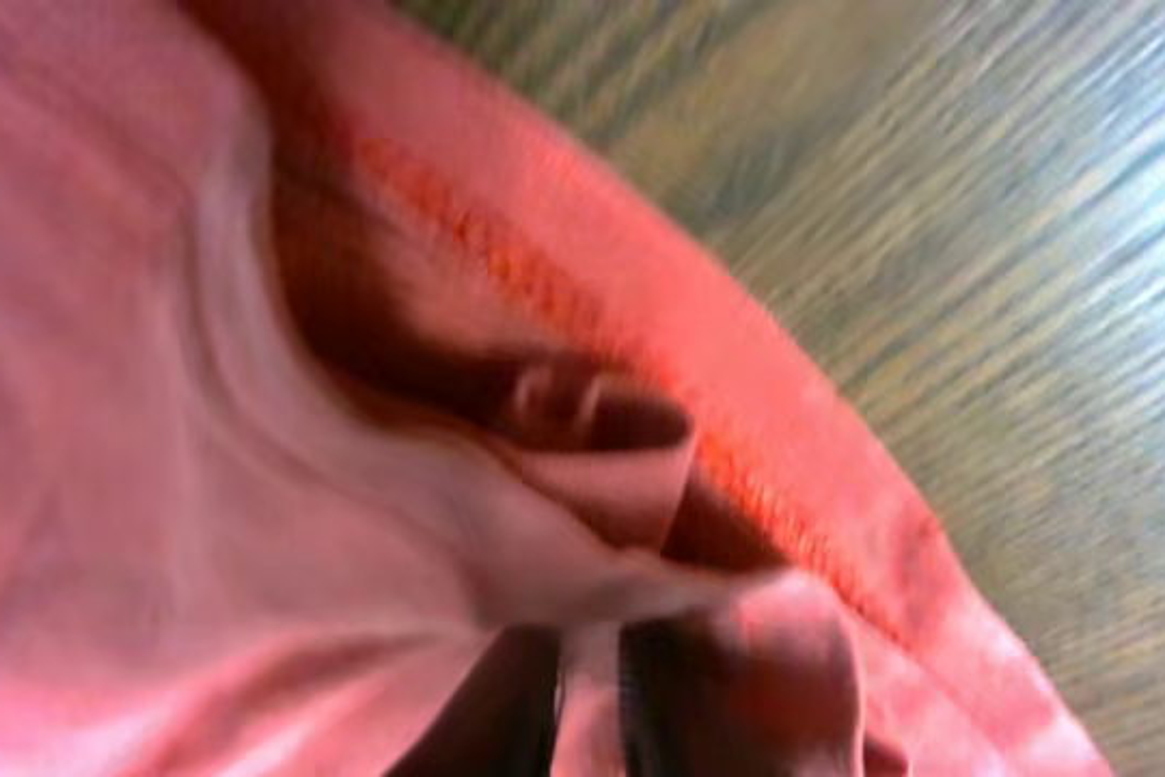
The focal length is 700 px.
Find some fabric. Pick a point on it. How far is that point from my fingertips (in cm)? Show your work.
Where the fingertips would meet: pixel (583, 643), depth ≈ 9.5 cm
Fabric: pixel (378, 443), depth ≈ 8.8 cm
Forward = object depth - fingertip depth = 8.8 - 9.5 = -0.7 cm
Right of the fingertips ≈ -2.6 cm
Down from the fingertips ≈ -2.8 cm
Straight-line distance = √(forward² + right² + down²) = √((-0.7)² + (-2.6)² + (-2.8)²) = 3.9 cm
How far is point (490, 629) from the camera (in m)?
0.10
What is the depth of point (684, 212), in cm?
7.4
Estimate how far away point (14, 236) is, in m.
0.09
